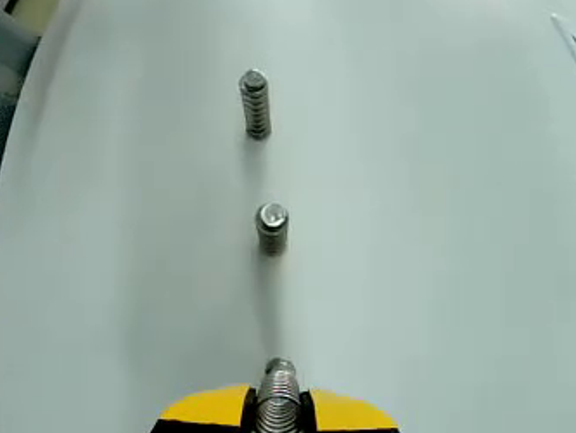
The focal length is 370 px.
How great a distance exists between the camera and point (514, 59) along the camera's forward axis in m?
0.281

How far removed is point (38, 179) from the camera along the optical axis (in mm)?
229

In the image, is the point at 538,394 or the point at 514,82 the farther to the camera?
the point at 514,82

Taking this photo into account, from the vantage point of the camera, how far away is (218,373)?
0.651 ft

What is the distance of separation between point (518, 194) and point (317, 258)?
0.535 ft

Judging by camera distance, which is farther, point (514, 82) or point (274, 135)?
point (514, 82)

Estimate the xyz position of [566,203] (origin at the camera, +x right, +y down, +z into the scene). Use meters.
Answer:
(0.230, -0.010, 0.240)

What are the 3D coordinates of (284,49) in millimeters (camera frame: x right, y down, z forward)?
(-2, -130, 267)

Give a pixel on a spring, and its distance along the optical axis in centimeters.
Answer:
(279, 395), 10.4 centimeters

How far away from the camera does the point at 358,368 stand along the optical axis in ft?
0.663

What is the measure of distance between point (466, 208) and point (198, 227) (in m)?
0.180

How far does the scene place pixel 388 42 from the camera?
0.900 feet

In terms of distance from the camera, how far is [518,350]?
20.6 cm

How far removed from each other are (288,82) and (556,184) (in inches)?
9.16

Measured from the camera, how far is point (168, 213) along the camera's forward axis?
22.5 centimetres

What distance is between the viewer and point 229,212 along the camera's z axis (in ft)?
0.744

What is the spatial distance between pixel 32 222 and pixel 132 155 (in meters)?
0.092

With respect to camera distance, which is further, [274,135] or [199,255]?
[274,135]
